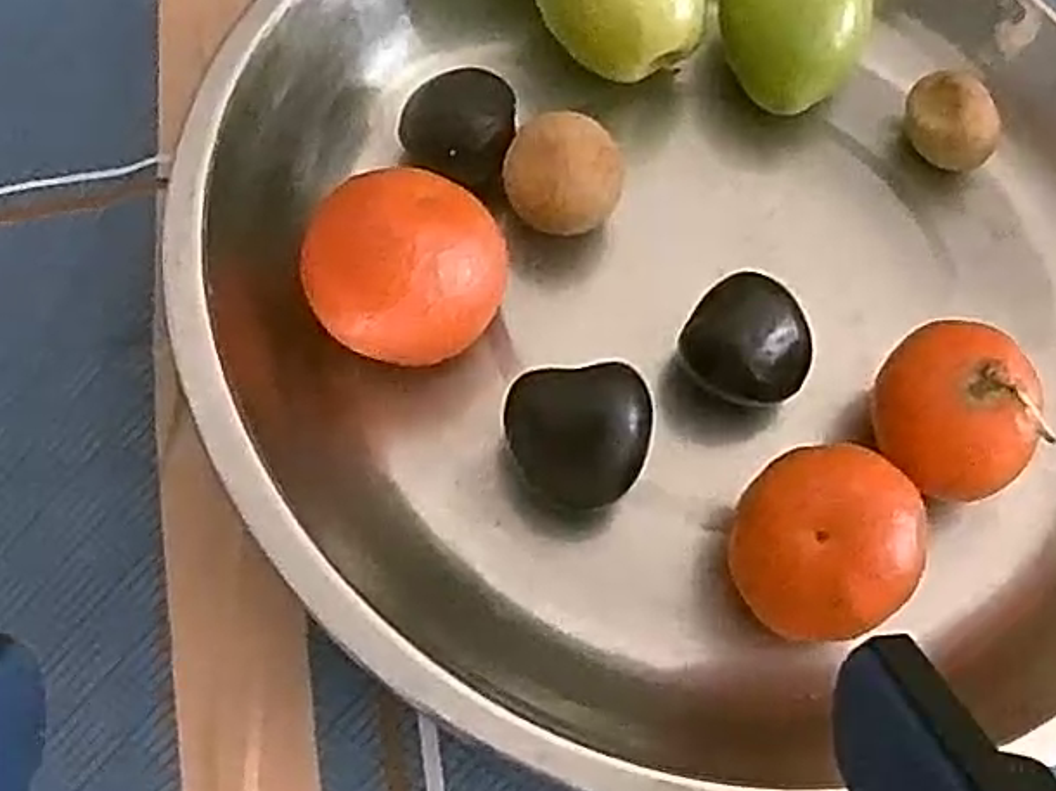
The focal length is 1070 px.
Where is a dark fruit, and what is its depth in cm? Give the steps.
Location: (575, 426)
Edge pixels: (507, 447), (652, 430)
Span in pixels = sqrt((652 - 507)**2 + (447 - 430)**2) = 146 px
Real span ~ 2.6 cm
Distance from the camera = focal length * real span / span in pixels = 1070 * 2.6 / 146 = 19.1 cm
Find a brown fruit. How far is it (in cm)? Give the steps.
Location: (566, 170)
Edge pixels: (554, 233), (571, 113)
Span in pixels = sqrt((571 - 554)**2 + (233 - 113)**2) = 121 px
Real span ~ 2.6 cm
Distance from the camera = focal length * real span / span in pixels = 1070 * 2.6 / 121 = 23.0 cm
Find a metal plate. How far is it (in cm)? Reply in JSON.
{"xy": [605, 653], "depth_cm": 18.6}
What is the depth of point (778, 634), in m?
0.177
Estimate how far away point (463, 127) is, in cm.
22.5
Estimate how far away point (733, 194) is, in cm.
23.6
